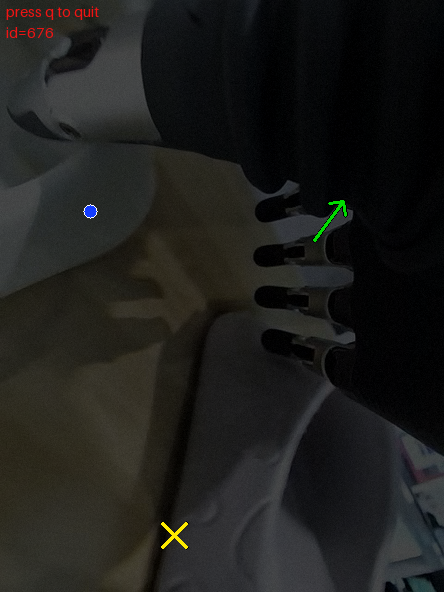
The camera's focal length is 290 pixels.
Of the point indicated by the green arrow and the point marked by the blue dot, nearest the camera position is the point indicated by the green arrow.
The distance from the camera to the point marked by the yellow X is 0.157 m.
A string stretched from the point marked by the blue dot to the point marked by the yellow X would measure 0.175 m.
